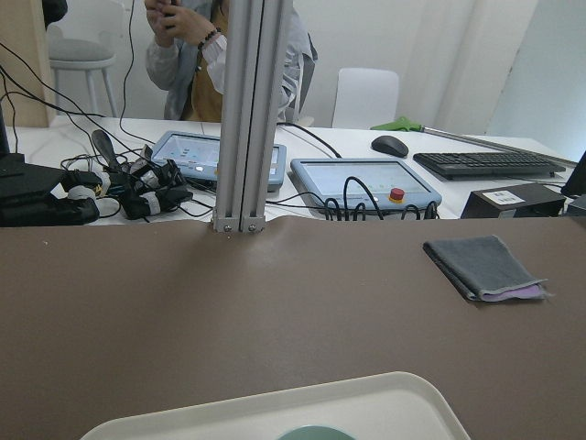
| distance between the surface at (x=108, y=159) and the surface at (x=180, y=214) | 19.0 cm |
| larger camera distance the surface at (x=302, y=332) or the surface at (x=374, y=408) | the surface at (x=302, y=332) |
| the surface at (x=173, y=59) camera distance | 116.5 cm |
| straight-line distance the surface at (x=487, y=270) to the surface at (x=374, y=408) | 28.2 cm |
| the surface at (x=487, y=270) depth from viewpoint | 56.4 cm |
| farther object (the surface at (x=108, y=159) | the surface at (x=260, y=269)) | the surface at (x=108, y=159) |
